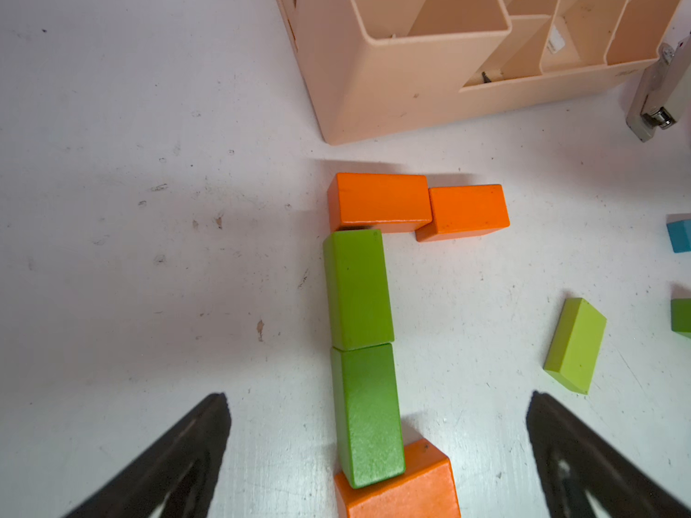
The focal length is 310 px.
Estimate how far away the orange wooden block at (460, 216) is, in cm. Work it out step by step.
Physical size ≈ 3.1 cm
Opposite edges: (458, 186), (463, 237)
Size in pixels = √((463 − 458)² + (237 − 186)²) = 51 px
Distance from the camera = focal length × physical size ÷ size in pixels = 310 × 3.1 ÷ 51 = 18.8 cm
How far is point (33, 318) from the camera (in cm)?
14.2
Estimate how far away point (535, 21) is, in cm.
20.5
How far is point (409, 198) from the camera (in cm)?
18.7
